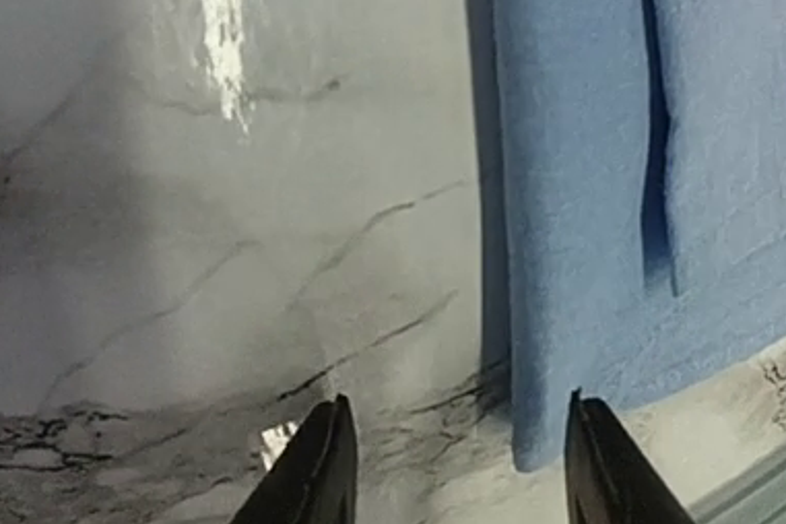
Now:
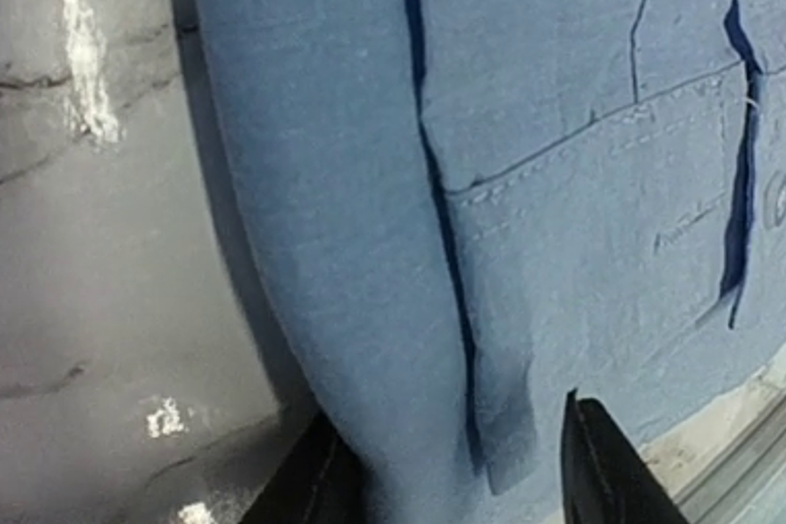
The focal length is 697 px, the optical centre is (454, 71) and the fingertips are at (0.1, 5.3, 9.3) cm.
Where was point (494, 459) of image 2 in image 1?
[679, 251]
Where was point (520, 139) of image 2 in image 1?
out of view
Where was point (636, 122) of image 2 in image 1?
out of view
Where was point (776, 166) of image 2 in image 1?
out of view
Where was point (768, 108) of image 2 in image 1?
out of view
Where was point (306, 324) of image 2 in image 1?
[534, 33]
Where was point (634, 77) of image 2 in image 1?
out of view
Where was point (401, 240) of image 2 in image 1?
out of view
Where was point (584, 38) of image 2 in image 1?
out of view
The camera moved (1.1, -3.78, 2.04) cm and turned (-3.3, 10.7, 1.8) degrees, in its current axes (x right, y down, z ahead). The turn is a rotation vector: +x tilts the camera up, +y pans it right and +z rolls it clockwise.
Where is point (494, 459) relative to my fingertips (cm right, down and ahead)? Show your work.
Same point in image 1: (679, 251)
Lens distortion: too large to triangulate
Estimated depth ≈ 9.9 cm
Right of the camera ≈ 0.6 cm
Down from the camera ≈ 6.1 cm
From the fingertips = (right, down, depth) - fingertips = (0.6, 6.1, 9.9) - (0.1, 5.3, 9.3) = (0.5, 0.8, 0.6) cm
Is that point where the fingertips would close? maybe
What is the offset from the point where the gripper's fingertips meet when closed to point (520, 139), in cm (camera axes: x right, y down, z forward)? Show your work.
Same point in image 1: out of view, so can't triangulate
Estimated depth ≈ 9.1 cm
Right of the camera = (x - centre x) * depth / focal length = (520 - 454) * 9.1 / 697 = 0.9 cm
Down from the camera = (y - centre y) * depth / focal length = (139 - 71) * 9.1 / 697 = 0.9 cm
From the fingertips = (right, down, depth) - fingertips = (0.9, 0.9, 9.1) - (0.1, 5.3, 9.3) = (0.8, -4.4, -0.2) cm
Is that point where the fingertips would close? no
